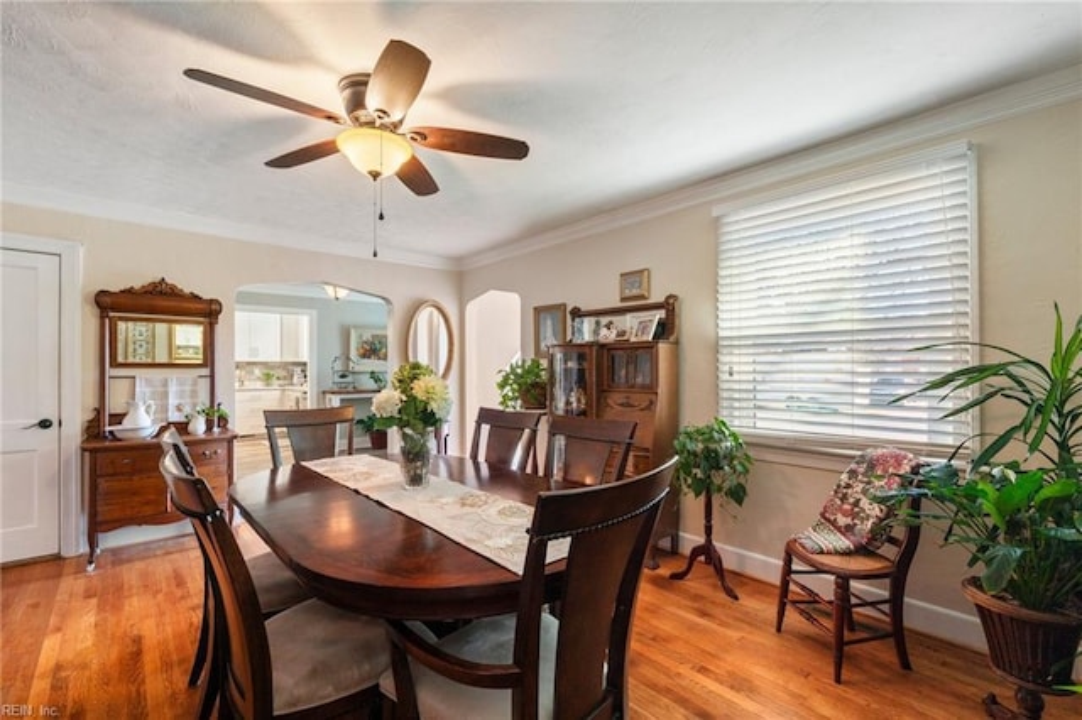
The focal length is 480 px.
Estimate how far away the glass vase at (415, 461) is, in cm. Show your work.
Endpoints: (411, 428), (411, 488)
True span ≈ 26.0 cm
Span in pixels = 488 - 428 = 60 px
Depth = focal length · true span / span in pixels = 480 · 26.0 / 60 = 208.0 cm
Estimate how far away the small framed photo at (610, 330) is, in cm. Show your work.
Endpoints: (596, 330), (628, 330)
True span ≈ 24.8 cm
Span in pixels = 628 - 596 = 32 px
Depth = focal length · true span / span in pixels = 480 · 24.8 / 32 = 372.0 cm
